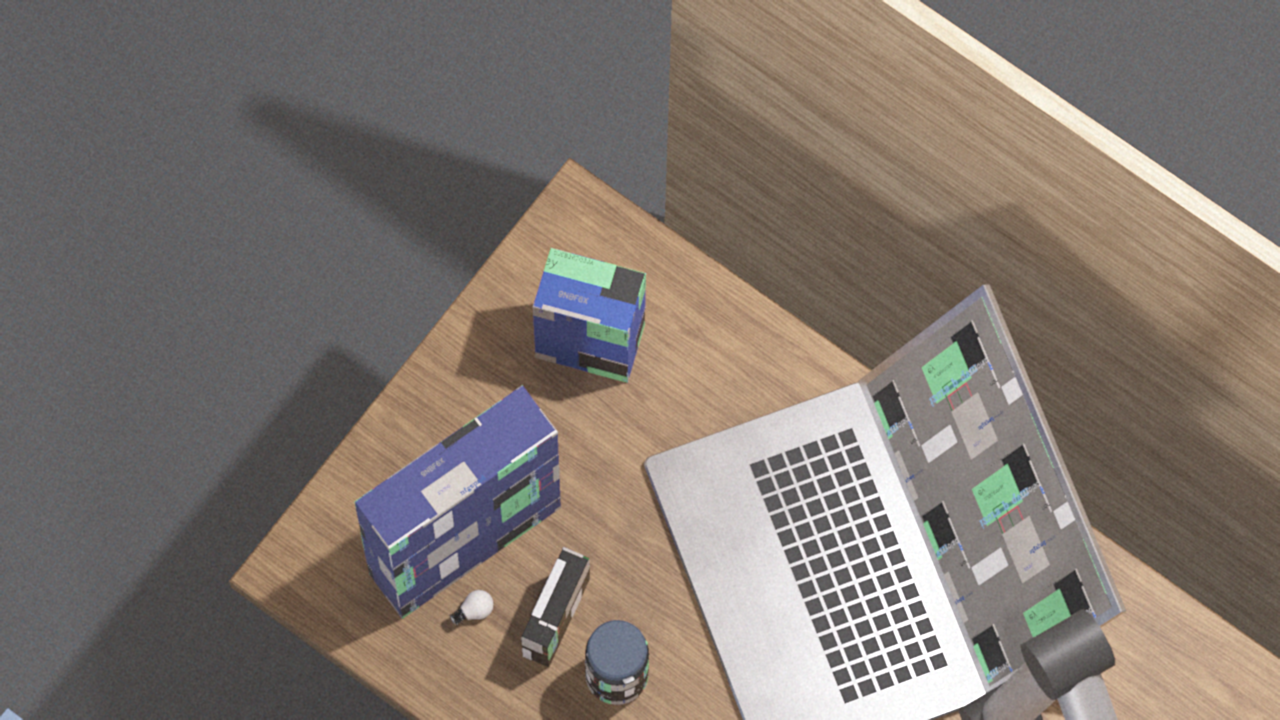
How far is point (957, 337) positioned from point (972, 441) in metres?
0.103

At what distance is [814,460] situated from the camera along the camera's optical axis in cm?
435.4

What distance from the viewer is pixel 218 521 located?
5047 millimetres

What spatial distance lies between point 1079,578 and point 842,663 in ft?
0.888

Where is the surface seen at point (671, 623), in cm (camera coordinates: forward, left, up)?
(431.5, -3.1, -26.2)

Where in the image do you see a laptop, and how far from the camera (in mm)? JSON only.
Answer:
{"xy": [886, 534], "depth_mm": 4331}

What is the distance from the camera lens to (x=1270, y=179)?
5185mm

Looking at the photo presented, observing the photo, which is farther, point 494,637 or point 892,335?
point 892,335

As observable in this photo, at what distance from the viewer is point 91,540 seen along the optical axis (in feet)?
16.534

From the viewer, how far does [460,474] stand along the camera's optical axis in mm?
4085

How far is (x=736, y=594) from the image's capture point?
431.2 centimetres

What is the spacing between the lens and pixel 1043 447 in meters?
4.184

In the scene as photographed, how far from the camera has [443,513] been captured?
4.080m

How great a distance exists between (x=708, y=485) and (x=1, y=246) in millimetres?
1182

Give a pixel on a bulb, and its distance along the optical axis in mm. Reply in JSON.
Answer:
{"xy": [473, 607], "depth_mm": 4292}

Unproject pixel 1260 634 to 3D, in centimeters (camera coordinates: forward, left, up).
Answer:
(495.0, -70.8, -31.3)

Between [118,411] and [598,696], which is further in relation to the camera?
[118,411]

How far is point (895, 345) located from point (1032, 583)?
0.771 meters
